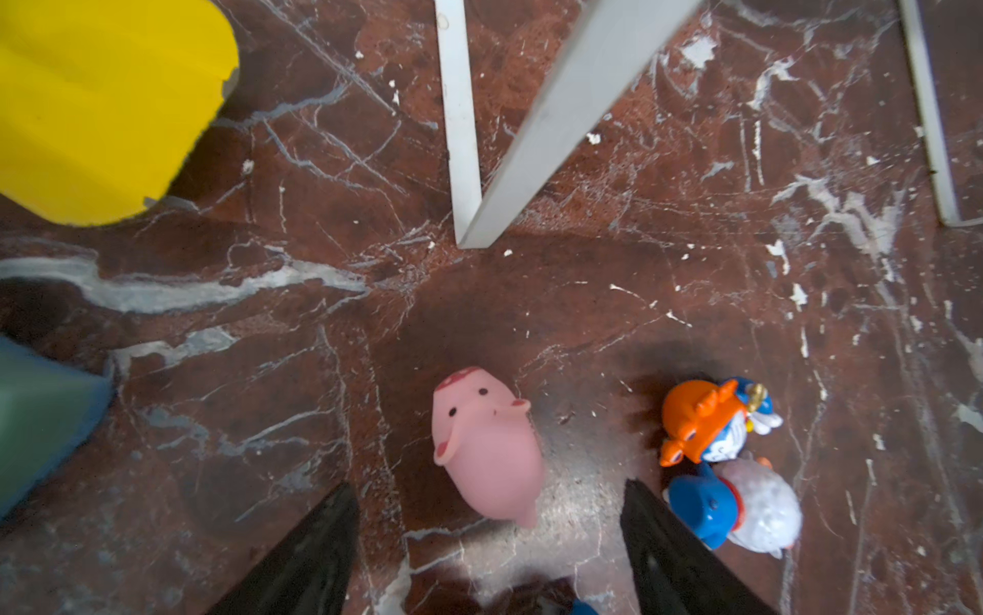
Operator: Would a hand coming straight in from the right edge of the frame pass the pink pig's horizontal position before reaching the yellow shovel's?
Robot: yes
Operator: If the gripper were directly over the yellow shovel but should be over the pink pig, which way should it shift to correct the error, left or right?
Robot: right
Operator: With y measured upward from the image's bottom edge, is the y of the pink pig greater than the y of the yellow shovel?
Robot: no
